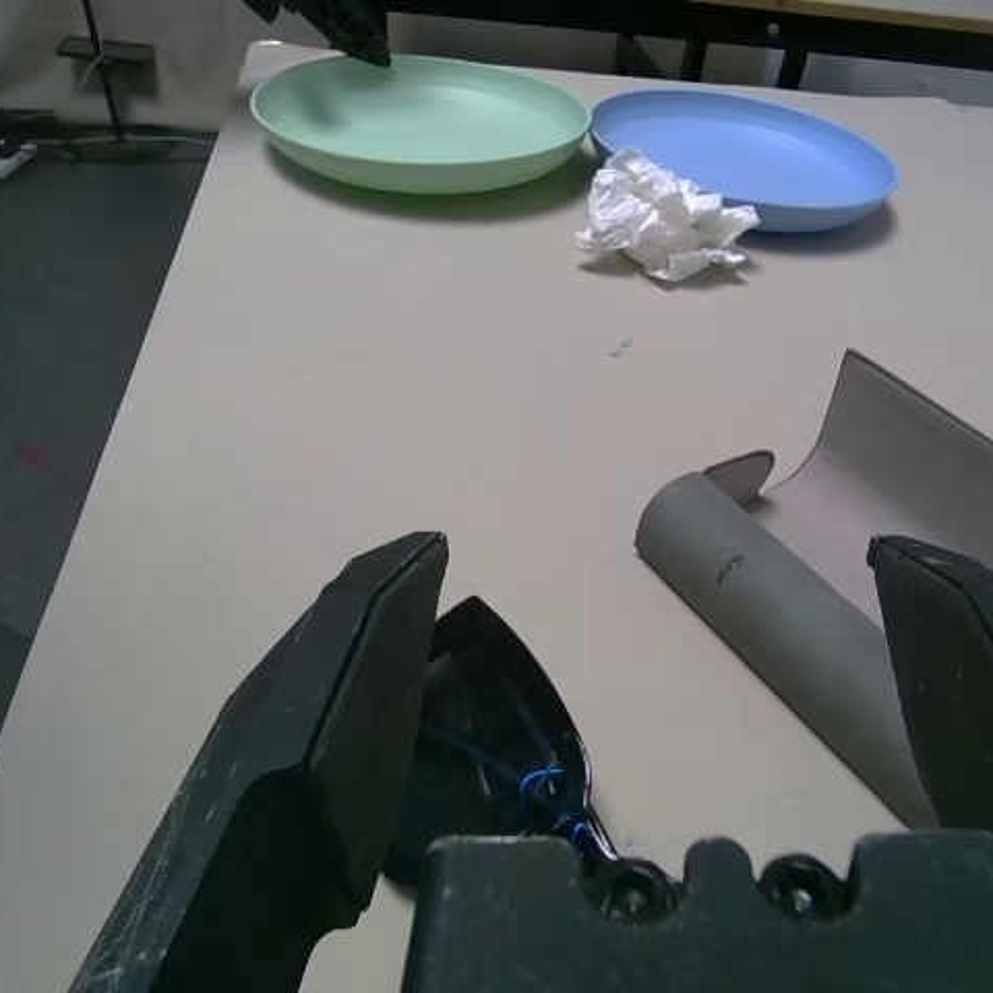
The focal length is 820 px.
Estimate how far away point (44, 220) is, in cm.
183.0
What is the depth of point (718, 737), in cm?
21.4
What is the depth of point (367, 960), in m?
0.163
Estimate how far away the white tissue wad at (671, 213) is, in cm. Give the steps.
Real size ≈ 4.9 cm
Endpoints: (648, 272), (685, 180)
Apparent size = √((685 - 648)² + (272 - 180)²) = 99 px
Distance from the camera = focal length · real size / apparent size = 820 · 4.9 / 99 = 40.6 cm
